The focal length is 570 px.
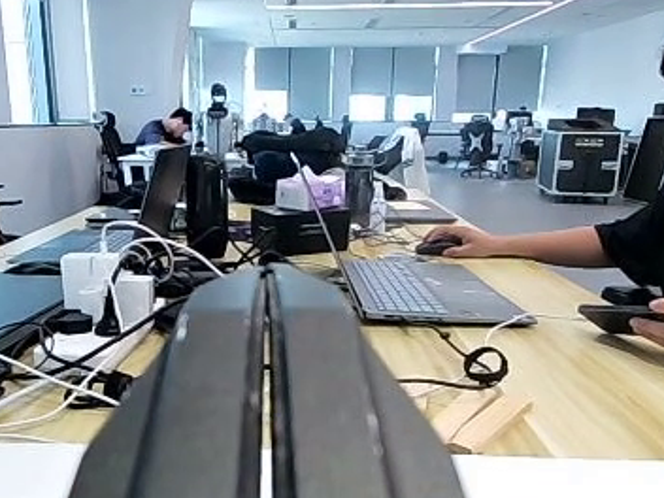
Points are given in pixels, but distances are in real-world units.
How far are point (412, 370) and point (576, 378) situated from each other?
0.18 meters

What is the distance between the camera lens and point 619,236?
106.7cm

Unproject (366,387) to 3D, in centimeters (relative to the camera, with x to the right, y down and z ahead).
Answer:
(0.4, 1.7, 7.0)

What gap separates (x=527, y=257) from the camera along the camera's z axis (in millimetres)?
1218

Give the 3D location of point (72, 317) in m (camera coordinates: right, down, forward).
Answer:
(-0.319, 0.085, 0.673)

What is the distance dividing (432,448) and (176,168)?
1.14 m

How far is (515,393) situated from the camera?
631 millimetres

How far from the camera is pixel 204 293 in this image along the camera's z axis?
0.295 feet

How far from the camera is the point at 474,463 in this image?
483 mm

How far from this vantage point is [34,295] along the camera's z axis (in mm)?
797

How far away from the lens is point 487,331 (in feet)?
2.65

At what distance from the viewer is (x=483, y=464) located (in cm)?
48.1

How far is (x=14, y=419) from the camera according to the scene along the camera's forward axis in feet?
1.67

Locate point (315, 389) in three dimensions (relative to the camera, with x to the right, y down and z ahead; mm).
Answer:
(-2, 17, 69)
